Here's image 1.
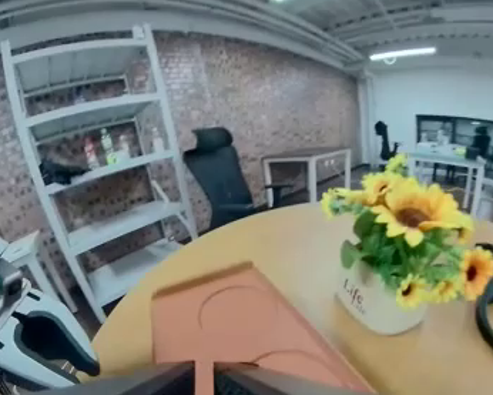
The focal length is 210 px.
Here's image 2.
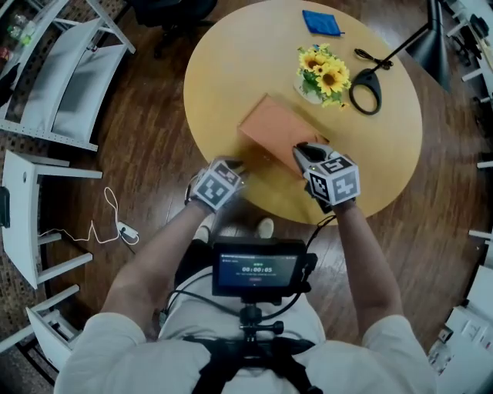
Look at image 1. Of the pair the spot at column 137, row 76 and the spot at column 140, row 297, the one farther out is the spot at column 137, row 76.
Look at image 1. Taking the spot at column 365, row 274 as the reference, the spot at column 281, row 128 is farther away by 8 feet.
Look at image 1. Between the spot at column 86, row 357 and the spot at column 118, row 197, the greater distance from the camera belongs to the spot at column 118, row 197.
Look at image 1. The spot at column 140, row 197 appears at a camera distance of 6 feet.
